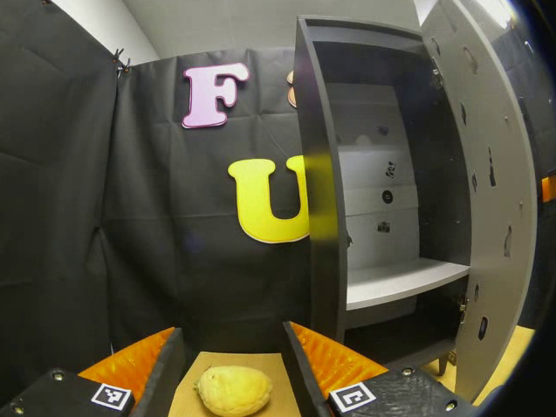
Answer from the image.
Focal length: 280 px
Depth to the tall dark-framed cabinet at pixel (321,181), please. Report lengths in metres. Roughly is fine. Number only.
0.54
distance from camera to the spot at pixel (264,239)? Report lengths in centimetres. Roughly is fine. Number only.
89
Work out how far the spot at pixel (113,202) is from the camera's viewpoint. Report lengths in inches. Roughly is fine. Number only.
37
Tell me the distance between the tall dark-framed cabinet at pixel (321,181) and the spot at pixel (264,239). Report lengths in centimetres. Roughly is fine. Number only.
41
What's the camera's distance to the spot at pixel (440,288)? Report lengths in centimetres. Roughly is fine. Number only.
64
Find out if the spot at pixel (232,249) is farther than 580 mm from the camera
Yes.
